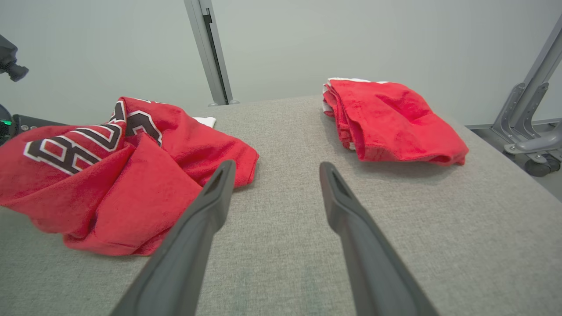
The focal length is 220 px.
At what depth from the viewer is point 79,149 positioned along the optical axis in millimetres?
169

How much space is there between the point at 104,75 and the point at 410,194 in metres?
0.809

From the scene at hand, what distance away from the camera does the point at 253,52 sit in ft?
1.984

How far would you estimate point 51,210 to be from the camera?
0.493 feet

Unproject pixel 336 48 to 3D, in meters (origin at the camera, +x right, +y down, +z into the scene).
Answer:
(0.162, -0.303, 0.607)

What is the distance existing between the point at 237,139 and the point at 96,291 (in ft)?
0.558

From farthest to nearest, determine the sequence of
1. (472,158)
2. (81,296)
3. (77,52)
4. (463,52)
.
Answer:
(463,52)
(77,52)
(472,158)
(81,296)

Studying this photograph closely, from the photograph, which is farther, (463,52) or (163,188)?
(463,52)

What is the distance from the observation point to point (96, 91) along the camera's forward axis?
2.098ft

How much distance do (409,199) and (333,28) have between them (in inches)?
21.11

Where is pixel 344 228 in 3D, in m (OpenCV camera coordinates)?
(0.023, 0.026, 0.076)

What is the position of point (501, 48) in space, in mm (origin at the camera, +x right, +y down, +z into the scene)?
(679, -327, 619)

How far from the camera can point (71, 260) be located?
0.176 metres

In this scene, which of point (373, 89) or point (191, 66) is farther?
point (191, 66)

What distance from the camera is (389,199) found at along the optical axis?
0.666 feet

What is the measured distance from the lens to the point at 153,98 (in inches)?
26.24

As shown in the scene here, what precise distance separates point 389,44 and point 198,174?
0.654 metres

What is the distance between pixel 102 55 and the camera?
579mm

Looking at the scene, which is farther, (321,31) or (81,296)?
(321,31)

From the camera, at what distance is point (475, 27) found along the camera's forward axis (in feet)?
1.911

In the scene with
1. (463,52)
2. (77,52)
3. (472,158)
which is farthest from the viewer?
(463,52)

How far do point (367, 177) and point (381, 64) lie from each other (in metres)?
0.554

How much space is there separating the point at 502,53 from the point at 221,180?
95.3cm
